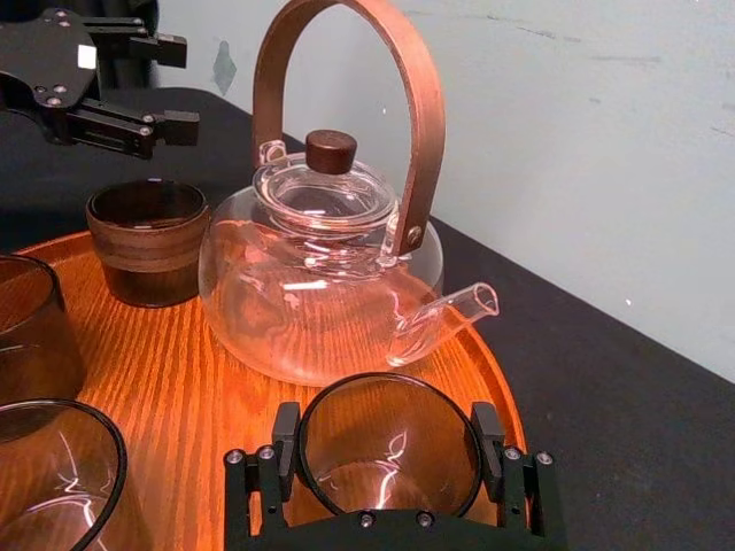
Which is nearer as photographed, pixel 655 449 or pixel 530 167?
pixel 655 449

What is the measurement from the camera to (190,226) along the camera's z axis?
26.8 centimetres

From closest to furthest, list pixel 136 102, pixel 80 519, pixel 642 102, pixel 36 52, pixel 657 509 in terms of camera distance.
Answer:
pixel 80 519, pixel 657 509, pixel 36 52, pixel 642 102, pixel 136 102

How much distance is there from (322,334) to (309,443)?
2.41 inches

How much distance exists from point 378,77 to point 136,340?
13.87 inches

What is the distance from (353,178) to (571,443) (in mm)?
184

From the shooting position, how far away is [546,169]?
365mm

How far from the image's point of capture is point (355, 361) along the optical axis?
9.08 inches

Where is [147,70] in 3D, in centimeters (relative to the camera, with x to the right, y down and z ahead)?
(-42.8, -40.8, 86.2)

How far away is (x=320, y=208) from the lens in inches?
8.75

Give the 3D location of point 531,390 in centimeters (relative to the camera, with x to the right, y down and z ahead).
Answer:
(9.6, 6.5, 27.0)

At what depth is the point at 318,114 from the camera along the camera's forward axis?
55.6cm

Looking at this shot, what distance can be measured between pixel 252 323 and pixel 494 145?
0.274 meters

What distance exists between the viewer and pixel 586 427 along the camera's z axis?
0.826 feet

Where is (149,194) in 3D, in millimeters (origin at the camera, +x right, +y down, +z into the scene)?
(-148, -59, 303)

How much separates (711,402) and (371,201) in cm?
24.8

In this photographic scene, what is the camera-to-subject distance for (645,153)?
0.309 m

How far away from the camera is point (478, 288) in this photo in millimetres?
196

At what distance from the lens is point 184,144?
260mm

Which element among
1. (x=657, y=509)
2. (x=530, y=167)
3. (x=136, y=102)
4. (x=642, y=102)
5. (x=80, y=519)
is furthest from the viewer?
(x=136, y=102)

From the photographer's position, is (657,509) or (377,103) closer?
(657,509)

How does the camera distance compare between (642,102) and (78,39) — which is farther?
(642,102)

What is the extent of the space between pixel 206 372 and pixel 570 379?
0.218 metres
